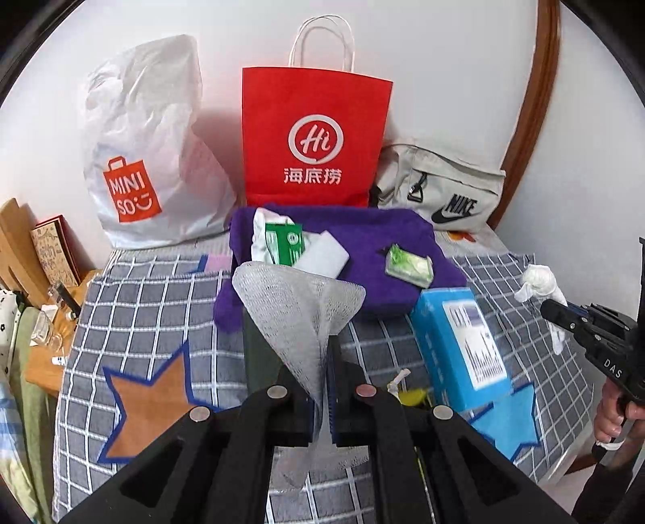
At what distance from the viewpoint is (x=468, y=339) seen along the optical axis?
246 mm

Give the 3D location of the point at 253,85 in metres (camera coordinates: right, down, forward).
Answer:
(-0.091, -0.273, 0.259)

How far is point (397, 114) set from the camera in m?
0.422

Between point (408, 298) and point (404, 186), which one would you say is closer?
point (408, 298)

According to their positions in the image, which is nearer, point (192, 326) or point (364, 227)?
point (192, 326)

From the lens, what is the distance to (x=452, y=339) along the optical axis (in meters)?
0.246

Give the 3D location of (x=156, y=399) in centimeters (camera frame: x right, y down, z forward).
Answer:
(-17.9, 13.2, 20.8)

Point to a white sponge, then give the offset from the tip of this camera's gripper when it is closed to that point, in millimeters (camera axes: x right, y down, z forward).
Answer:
(324,256), offset (8, -65, 186)

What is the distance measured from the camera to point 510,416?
8.94 inches

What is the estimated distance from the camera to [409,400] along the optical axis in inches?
8.70

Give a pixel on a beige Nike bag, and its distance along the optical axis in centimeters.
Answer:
[443,193], 42.6 centimeters

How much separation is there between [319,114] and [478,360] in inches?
15.32

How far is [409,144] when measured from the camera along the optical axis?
1.260 ft

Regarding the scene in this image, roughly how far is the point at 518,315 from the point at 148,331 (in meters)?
0.599

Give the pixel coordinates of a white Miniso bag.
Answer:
(148,148)

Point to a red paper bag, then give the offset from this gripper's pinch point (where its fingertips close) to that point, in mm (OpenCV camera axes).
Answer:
(315,136), offset (-5, -255, 206)

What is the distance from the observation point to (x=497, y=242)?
525 millimetres

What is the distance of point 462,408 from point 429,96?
0.576 metres

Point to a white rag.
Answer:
[538,282]

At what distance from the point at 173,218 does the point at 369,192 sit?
36.7cm

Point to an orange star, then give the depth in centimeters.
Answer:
[150,403], 20.3 centimeters

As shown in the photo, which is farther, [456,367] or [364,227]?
[364,227]

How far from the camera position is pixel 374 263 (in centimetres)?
38.9
